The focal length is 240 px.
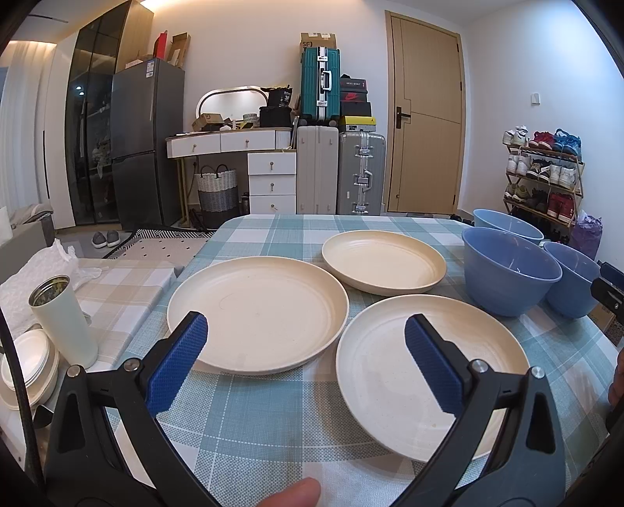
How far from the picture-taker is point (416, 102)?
7.945 feet

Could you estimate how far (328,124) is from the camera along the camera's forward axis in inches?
81.08

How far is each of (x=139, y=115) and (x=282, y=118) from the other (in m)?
1.49

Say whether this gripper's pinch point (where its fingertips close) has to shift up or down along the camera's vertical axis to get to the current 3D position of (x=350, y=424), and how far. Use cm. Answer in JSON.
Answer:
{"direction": "down", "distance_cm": 12.9}

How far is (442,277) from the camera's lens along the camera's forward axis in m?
0.35

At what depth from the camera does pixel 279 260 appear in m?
0.41

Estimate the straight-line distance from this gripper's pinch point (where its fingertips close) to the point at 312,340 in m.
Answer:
0.16

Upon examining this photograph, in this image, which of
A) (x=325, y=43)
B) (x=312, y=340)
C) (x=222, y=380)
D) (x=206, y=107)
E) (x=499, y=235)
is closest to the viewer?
(x=222, y=380)

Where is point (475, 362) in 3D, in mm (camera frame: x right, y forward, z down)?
(61, 60, 42)

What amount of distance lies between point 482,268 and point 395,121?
2909 mm

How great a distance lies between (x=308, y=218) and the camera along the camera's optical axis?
74.1cm

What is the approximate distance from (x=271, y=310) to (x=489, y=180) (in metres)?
3.35

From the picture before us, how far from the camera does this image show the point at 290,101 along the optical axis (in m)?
2.20

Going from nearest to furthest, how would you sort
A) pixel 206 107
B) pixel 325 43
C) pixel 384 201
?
1. pixel 325 43
2. pixel 206 107
3. pixel 384 201

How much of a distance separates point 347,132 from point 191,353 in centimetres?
230.1

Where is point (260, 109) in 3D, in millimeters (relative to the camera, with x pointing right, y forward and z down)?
(-419, 1997, -1318)

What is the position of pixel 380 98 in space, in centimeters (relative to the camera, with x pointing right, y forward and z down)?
(93.6, 238.7, -178.7)

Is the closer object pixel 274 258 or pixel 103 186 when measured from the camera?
pixel 274 258

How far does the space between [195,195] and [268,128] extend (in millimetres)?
1199

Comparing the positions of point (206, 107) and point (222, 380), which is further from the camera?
point (206, 107)

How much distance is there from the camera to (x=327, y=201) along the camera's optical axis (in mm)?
2267

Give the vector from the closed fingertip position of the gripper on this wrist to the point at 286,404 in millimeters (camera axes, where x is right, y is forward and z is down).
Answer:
(-17, 61, 119)

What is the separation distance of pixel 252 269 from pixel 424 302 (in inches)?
11.14

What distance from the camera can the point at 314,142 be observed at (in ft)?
6.63

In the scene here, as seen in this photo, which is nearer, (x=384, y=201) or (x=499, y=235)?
(x=499, y=235)

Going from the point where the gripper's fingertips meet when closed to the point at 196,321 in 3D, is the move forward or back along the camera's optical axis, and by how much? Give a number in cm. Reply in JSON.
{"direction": "back", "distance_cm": 3.5}

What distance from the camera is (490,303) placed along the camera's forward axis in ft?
0.88
